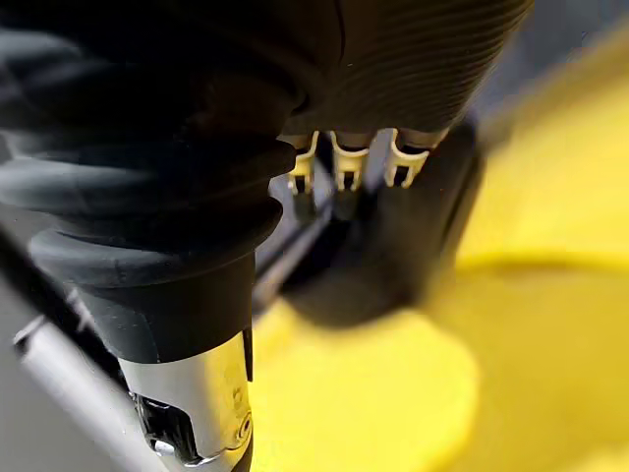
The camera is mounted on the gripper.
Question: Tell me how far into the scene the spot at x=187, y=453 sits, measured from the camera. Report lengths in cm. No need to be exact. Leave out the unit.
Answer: 9

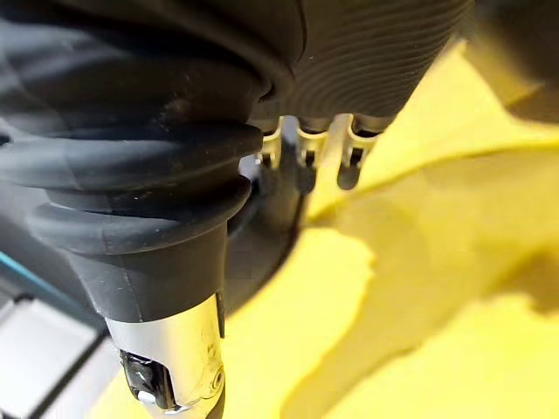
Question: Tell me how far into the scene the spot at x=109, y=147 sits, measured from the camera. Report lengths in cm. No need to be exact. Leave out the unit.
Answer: 5

